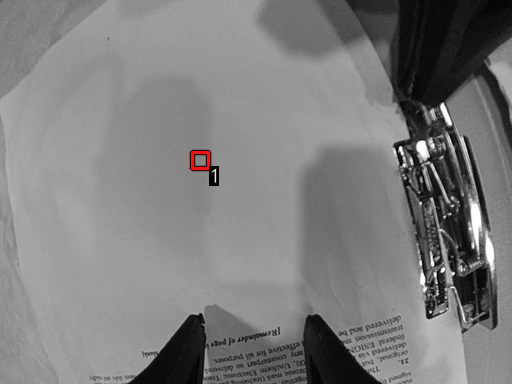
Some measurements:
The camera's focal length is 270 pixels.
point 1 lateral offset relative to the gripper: 2.2 cm to the left.
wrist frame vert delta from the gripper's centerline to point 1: 5.2 cm up.
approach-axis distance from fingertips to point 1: 3.9 cm.
